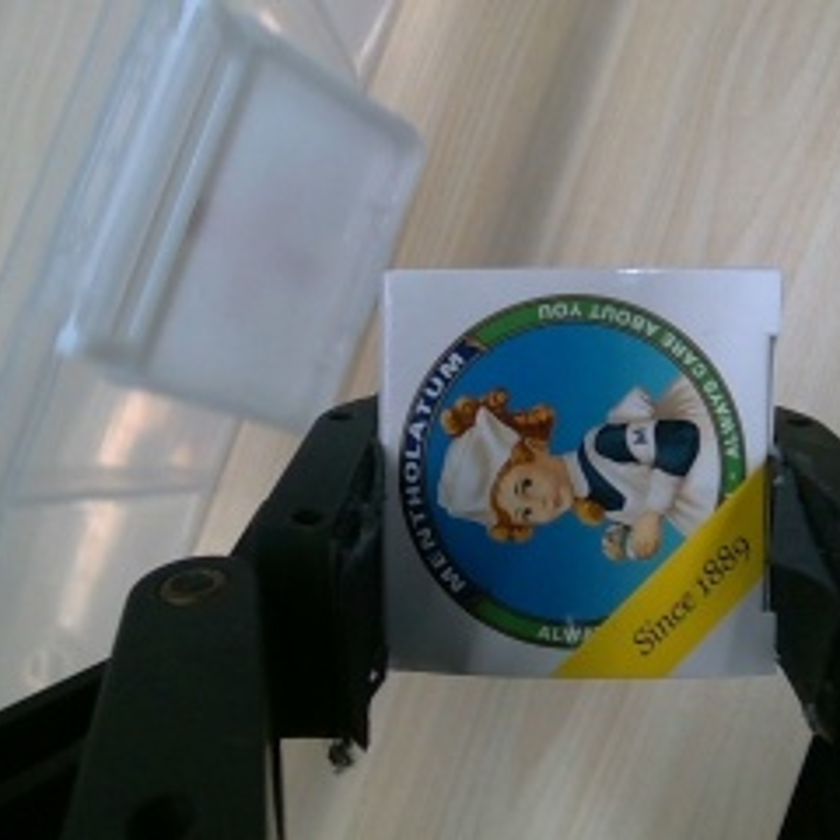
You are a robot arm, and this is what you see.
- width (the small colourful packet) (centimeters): 4.4
